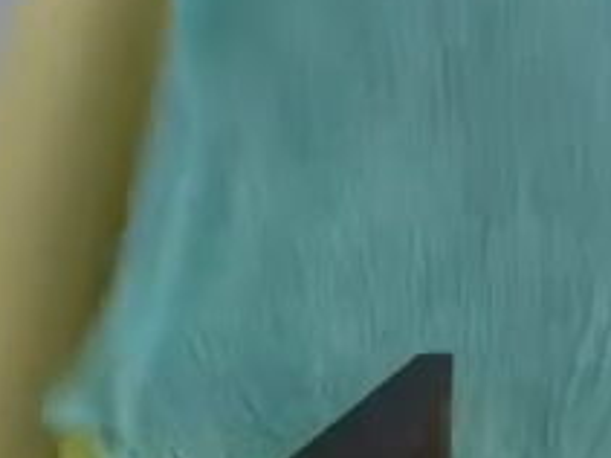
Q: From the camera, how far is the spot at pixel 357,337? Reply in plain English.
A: That's 20.7 cm.
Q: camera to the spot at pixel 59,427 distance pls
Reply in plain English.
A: It's 24.7 cm away.
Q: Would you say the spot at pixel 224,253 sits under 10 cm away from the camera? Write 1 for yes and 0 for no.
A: 0
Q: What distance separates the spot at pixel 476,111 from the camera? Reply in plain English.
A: Roughly 20.2 cm from the viewpoint.
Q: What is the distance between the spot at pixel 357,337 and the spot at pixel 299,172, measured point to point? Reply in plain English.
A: Looks like 4.4 cm.
